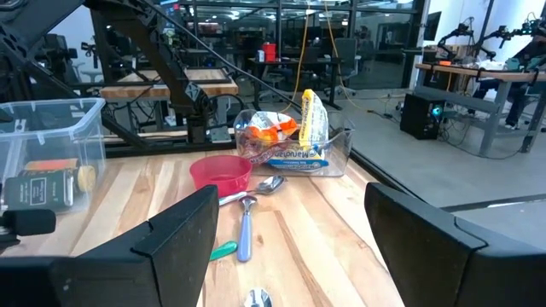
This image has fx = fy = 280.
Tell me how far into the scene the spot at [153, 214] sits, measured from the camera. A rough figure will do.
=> 0.5 m
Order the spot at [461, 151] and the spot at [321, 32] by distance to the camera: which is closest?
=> The spot at [461, 151]
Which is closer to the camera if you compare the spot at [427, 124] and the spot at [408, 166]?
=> The spot at [408, 166]
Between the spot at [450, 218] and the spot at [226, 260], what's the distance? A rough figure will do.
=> 0.3 m
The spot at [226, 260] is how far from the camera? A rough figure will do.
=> 0.4 m
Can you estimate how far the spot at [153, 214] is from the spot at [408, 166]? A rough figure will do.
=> 2.6 m
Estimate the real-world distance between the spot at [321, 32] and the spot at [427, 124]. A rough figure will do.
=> 2.3 m
